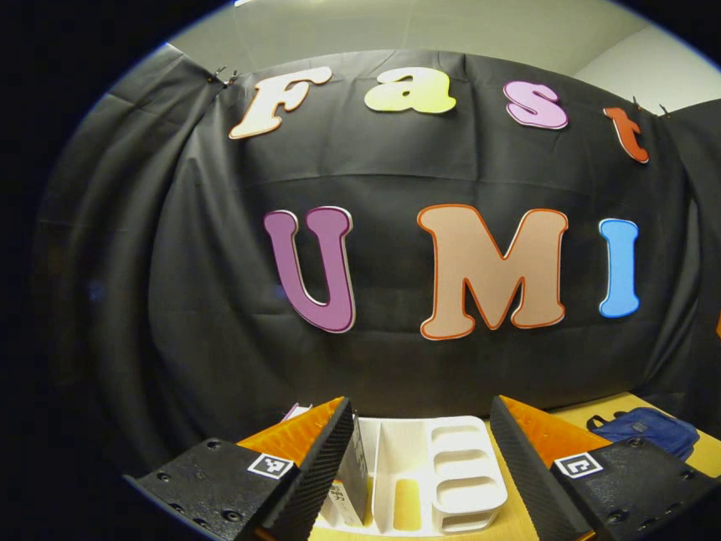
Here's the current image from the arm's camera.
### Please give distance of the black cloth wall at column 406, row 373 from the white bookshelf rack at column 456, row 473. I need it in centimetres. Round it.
31 centimetres.

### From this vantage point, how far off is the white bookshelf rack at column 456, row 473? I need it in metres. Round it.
0.25 metres.

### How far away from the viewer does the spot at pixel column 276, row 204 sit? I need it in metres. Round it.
0.58 metres.

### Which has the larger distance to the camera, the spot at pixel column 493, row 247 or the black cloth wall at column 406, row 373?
The black cloth wall at column 406, row 373.

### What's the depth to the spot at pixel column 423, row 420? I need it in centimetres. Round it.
37 centimetres.

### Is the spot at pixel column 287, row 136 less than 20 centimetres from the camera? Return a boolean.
False

